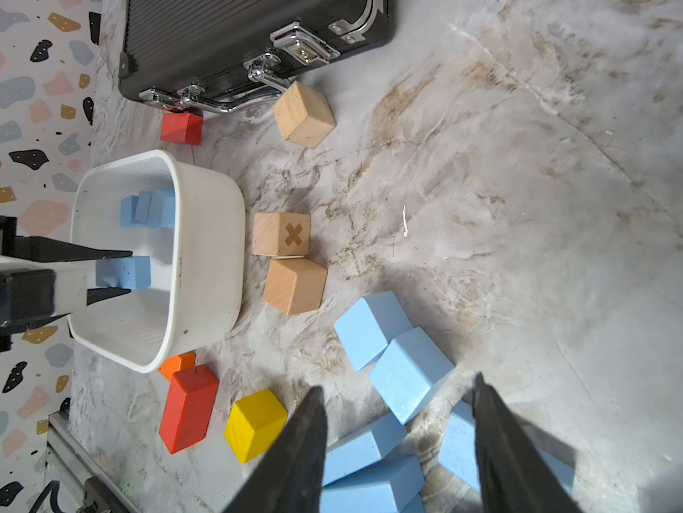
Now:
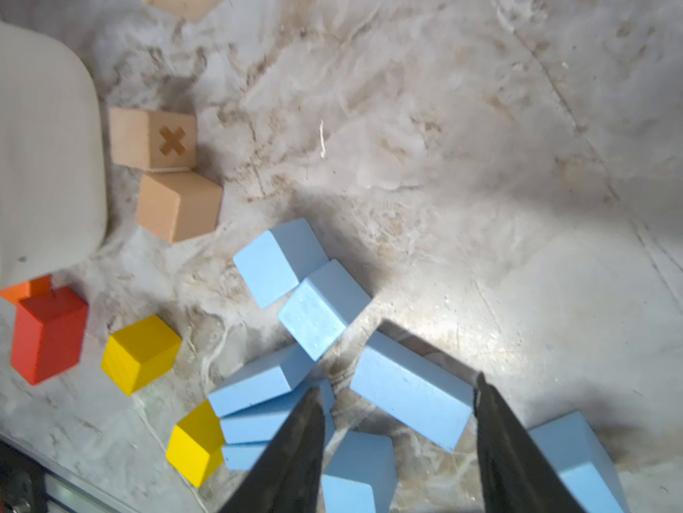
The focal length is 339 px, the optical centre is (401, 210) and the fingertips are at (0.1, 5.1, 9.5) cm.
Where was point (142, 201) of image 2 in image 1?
[269, 282]
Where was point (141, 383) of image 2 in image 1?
[253, 452]
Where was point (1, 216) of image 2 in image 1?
[179, 296]
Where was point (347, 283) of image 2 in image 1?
[431, 349]
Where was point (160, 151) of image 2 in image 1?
[285, 242]
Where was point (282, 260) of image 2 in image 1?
[373, 322]
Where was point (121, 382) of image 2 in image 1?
[238, 449]
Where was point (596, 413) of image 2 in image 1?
out of view
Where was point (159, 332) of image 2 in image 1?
[271, 403]
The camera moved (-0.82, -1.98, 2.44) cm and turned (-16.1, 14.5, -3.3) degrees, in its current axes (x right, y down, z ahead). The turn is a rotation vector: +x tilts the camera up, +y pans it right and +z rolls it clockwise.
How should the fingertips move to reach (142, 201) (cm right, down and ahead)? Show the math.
Match in image 1: (269, 282)
Lens distortion: small, but non-square pixels can throw off triangulation
Depth by eye ≈ 18.9 cm
Right of the camera = (x - centre x) · depth / focal length = (142 - 401) · 18.9 / 339 = -14.4 cm
Down from the camera = (y - centre y) · depth / focal length = (201 - 210) · 18.9 / 339 = -0.5 cm
From the fingertips = (right, down, depth) - fingertips = (-14.4, -0.5, 18.9) - (0.1, 5.1, 9.5) = (-14.5, -5.6, 9.4) cm
Is that point where the fingertips would close? no
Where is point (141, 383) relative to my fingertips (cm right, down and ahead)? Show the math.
Match in image 1: (253, 452)
Lens distortion: small, but non-square pixels can throw off triangulation
Depth by eye ≈ 22.4 cm
Right of the camera ≈ -17.2 cm
Down from the camera ≈ 10.6 cm
From the fingertips = (right, down, depth) - fingertips = (-17.2, 10.6, 22.4) - (0.1, 5.1, 9.5) = (-17.3, 5.5, 12.9) cm
Is that point where the fingertips would close? no
